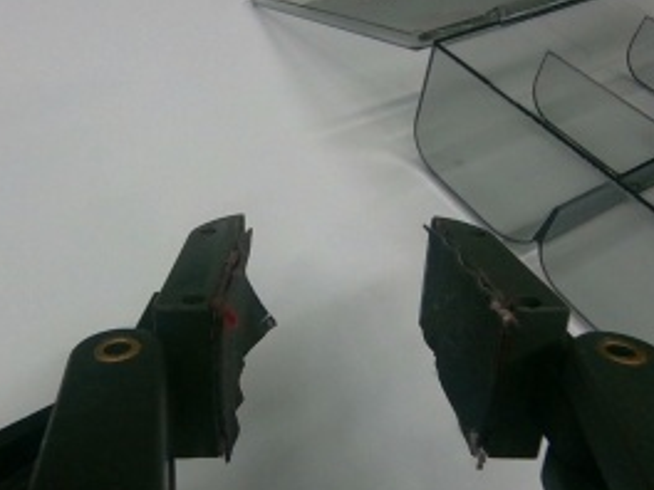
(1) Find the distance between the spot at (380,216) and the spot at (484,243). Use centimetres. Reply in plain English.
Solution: They're about 9.1 centimetres apart.
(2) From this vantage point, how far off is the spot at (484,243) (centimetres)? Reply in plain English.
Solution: 9.4 centimetres.
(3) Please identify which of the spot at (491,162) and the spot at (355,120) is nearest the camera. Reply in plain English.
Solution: It's the spot at (491,162).
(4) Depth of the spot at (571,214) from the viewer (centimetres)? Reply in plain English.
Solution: I'd estimate 15.3 centimetres.
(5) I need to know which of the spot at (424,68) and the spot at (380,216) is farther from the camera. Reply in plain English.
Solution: The spot at (424,68) is further.
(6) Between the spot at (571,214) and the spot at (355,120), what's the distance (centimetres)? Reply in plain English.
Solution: Approximately 9.3 centimetres.
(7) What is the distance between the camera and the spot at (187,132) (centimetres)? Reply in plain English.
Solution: 20.1 centimetres, roughly.
